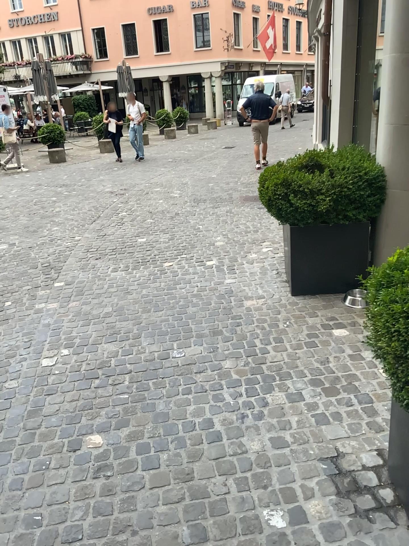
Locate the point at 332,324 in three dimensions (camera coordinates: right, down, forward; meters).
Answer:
(0.91, 0.40, 3.21)

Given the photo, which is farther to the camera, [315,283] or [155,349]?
[315,283]

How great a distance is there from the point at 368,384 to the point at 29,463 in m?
1.81

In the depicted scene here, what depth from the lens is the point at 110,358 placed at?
3.06 meters

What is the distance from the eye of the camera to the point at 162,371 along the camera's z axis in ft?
9.36

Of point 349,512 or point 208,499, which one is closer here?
point 349,512

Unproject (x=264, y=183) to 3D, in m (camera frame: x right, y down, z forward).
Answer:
(0.48, -0.66, 3.57)

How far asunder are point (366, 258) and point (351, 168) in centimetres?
73

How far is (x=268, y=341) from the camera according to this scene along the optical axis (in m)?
3.08

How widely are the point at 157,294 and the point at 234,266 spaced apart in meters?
0.87

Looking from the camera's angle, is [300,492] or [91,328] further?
[91,328]

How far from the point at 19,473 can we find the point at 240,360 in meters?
1.39

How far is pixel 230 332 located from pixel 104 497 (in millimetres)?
1513

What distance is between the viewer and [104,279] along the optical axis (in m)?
4.51

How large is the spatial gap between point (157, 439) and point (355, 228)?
2.21 m

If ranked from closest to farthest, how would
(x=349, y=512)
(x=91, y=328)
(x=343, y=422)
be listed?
(x=349, y=512) < (x=343, y=422) < (x=91, y=328)

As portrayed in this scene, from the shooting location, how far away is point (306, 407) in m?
2.40

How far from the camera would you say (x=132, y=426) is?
93.6 inches

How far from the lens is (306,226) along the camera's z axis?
3533mm

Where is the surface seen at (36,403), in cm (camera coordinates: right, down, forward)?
(-98, 80, 266)

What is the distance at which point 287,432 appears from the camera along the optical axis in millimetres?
2229

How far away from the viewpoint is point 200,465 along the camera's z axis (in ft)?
6.82

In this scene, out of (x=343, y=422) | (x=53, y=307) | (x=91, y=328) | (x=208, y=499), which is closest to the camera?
(x=208, y=499)
